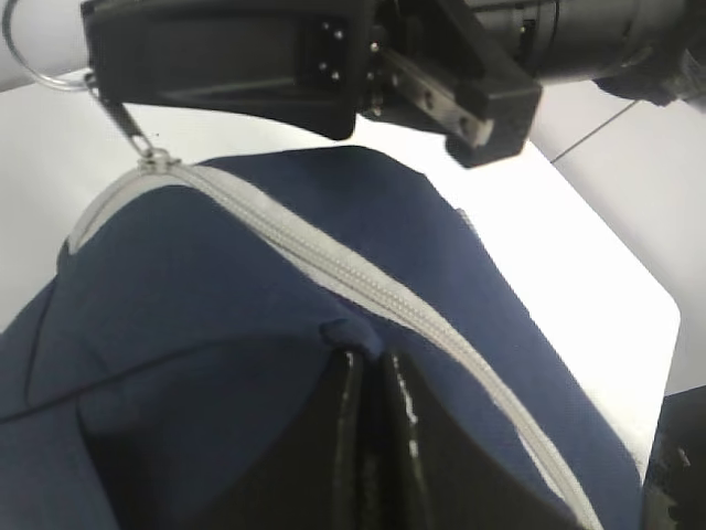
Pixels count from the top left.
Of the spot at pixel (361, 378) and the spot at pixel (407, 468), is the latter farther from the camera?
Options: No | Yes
No

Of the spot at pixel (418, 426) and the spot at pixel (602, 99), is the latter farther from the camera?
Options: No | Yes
Yes

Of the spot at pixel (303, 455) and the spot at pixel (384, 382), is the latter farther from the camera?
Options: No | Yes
Yes

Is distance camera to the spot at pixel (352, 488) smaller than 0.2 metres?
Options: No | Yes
Yes

